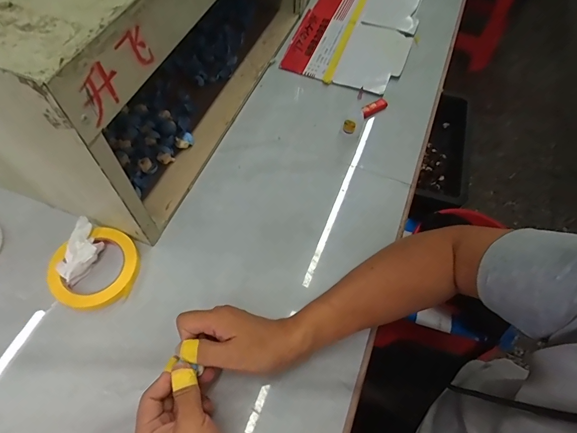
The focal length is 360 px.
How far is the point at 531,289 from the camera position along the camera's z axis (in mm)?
327

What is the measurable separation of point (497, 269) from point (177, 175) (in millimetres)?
434

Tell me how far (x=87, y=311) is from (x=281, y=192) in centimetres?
30.3

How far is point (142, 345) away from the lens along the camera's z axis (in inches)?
17.39

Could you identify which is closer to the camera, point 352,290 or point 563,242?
point 563,242

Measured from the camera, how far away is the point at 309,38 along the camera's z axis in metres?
0.72

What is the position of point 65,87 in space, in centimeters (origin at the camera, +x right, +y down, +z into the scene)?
(-17.3, -10.0, 28.3)

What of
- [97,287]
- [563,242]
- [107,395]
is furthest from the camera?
[97,287]

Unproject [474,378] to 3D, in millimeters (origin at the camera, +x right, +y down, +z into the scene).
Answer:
(258, 224, 503)

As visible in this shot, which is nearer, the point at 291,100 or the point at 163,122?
the point at 163,122

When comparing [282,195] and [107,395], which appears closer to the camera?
[107,395]

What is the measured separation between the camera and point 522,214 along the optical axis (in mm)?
1367

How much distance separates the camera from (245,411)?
0.41 meters

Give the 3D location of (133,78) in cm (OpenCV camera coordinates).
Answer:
(-14.9, -13.2, 34.9)

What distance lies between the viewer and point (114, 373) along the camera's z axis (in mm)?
424

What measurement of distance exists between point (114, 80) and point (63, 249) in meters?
0.27

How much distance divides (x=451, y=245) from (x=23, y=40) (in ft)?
1.51

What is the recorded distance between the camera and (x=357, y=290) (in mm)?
416

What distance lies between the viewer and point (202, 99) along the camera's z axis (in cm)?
62.2

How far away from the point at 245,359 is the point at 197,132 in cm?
38.2

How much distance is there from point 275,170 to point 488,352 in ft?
1.81

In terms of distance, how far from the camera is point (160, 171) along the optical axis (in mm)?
546

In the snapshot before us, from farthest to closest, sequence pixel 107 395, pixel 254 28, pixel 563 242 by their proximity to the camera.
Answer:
pixel 254 28, pixel 107 395, pixel 563 242
